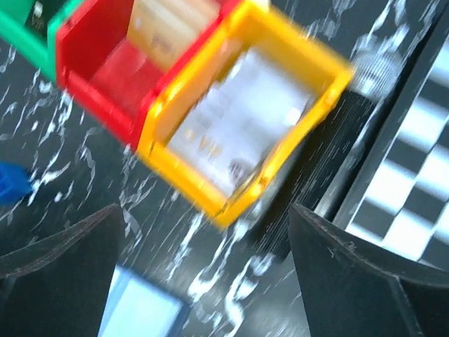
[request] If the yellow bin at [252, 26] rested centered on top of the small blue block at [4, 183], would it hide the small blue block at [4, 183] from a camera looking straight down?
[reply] Yes
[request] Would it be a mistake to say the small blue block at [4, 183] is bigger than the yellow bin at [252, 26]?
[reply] Yes
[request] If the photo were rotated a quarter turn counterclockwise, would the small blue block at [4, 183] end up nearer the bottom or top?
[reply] Bottom
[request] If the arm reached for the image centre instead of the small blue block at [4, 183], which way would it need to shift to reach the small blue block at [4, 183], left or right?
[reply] Left
